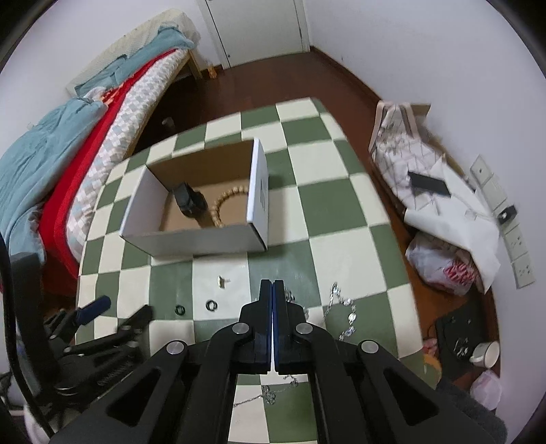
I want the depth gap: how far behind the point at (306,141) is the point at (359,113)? 0.670 metres
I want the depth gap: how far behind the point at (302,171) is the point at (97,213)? 0.072 metres
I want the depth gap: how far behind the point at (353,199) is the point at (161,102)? 1.343 metres
